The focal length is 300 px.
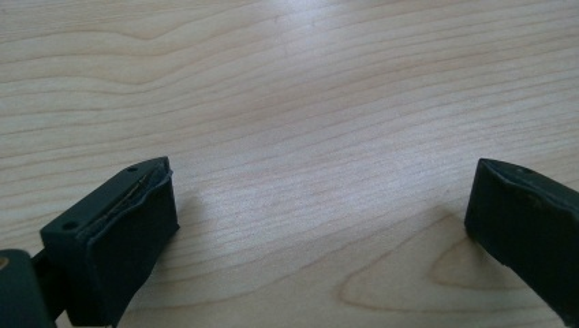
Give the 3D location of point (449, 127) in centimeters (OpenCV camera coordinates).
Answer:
(6.0, -1.4, 11.1)

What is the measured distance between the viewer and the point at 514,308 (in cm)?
8.6

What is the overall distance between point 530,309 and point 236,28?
0.483 ft

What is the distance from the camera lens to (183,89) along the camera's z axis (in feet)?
0.392

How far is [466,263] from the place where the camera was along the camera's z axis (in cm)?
9.1

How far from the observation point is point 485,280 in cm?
8.9

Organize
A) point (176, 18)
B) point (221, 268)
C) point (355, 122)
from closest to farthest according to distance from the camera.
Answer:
point (221, 268)
point (355, 122)
point (176, 18)

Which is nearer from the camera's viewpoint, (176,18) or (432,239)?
(432,239)

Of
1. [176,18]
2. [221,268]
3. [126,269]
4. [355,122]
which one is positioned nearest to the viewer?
[126,269]

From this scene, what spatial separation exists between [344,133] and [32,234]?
112mm

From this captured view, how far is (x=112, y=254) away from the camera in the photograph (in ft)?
0.200

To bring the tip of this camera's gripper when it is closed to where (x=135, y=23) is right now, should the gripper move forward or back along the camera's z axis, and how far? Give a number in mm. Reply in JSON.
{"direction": "forward", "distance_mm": 21}

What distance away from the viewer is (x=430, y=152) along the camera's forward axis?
10.7 cm

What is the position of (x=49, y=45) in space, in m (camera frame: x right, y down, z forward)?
(-0.106, -0.052, 0.130)

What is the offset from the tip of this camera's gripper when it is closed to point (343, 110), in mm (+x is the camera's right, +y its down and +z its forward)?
(11, -28, 1)

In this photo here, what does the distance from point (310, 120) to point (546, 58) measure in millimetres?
105

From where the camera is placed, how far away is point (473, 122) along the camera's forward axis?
11.2 cm

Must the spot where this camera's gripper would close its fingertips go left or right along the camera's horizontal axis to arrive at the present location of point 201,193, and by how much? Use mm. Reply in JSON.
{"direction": "left", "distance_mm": 40}

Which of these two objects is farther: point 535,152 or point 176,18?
point 176,18

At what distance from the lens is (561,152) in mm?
106

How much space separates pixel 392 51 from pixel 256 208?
0.088m

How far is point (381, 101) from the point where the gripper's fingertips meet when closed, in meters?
0.042

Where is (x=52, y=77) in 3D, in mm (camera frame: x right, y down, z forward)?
(-99, -36, 123)

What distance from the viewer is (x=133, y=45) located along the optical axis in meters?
0.129

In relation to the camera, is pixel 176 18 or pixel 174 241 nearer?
pixel 174 241

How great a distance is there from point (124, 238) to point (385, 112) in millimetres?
95

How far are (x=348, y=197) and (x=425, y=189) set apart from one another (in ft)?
0.087
